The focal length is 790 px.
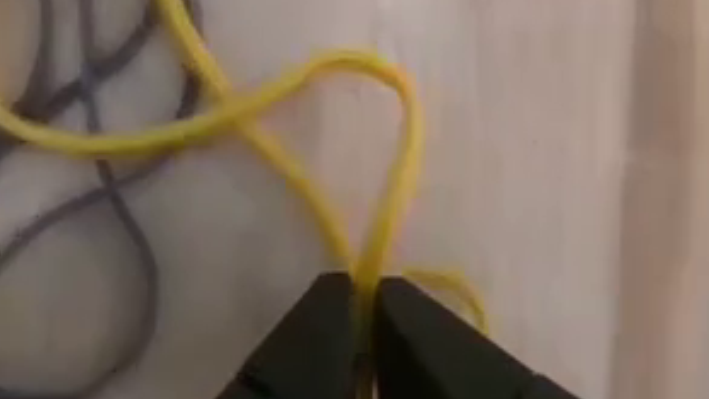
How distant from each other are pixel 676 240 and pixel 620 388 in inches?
0.97

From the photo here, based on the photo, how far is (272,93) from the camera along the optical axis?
11.1 cm

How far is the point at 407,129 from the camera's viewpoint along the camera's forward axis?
0.116 m

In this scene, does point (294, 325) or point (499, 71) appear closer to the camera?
point (294, 325)

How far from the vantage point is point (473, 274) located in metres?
0.116

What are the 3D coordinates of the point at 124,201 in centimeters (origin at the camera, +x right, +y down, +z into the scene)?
(-3.1, 0.0, 10.4)

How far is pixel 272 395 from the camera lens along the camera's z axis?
2.76 inches

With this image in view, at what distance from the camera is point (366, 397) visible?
0.352 ft

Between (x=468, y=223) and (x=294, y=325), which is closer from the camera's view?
(x=294, y=325)

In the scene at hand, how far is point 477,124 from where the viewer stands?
119mm

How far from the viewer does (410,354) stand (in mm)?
87

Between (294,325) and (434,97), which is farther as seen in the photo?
(434,97)

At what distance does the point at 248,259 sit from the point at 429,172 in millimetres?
29

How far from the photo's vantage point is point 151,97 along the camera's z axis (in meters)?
0.107

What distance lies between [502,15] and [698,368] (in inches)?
2.43

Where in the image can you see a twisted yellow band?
[143,95]

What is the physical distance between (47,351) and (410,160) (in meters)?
0.056

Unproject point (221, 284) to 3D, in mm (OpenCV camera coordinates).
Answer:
(-18, 11, 107)
